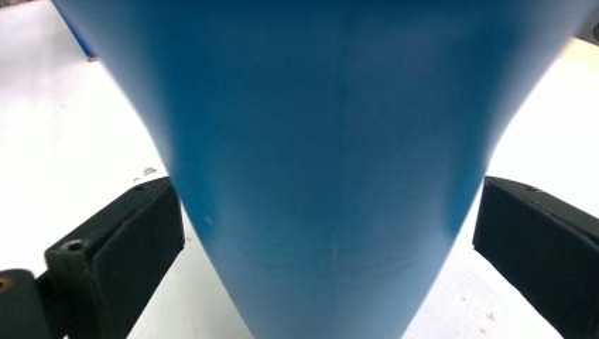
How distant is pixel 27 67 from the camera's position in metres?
0.310

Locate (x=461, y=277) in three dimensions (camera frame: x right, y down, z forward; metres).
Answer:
(0.080, 0.054, 0.151)

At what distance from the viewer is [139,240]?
0.233 ft

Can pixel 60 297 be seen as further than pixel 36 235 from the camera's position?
No

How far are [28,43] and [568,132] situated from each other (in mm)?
520

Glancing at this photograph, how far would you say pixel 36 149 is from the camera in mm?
230

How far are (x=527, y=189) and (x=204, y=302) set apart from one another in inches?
5.57

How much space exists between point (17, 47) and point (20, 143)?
18.1 centimetres

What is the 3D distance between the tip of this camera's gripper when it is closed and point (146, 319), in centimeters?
11.1

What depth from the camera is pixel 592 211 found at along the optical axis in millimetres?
170

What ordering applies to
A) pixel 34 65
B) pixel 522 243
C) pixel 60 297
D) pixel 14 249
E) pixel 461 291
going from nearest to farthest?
pixel 60 297 < pixel 522 243 < pixel 461 291 < pixel 14 249 < pixel 34 65

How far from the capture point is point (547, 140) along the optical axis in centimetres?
20.6

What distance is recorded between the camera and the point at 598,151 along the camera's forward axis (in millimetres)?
198

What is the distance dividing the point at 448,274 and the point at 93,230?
152 mm

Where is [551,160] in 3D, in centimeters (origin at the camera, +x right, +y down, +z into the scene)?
(16.2, -0.6, 19.6)

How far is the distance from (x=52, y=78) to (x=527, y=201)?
378 mm

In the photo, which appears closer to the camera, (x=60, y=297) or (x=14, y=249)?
(x=60, y=297)

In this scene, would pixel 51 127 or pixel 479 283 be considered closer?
pixel 479 283

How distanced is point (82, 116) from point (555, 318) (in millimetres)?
310

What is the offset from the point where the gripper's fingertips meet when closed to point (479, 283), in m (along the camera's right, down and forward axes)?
(0.079, 0.049, 0.037)

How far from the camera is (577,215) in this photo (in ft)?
0.228

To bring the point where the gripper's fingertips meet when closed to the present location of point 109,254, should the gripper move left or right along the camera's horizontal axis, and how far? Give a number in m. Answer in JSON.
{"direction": "left", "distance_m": 0.047}

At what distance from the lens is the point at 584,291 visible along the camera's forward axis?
62 millimetres

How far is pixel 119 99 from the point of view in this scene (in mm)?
265

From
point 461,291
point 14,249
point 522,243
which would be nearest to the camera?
point 522,243

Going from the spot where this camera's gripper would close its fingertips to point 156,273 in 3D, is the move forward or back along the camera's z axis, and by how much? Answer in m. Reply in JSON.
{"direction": "back", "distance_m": 0.034}

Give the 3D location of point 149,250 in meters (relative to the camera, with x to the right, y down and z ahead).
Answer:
(-0.037, 0.020, 0.075)
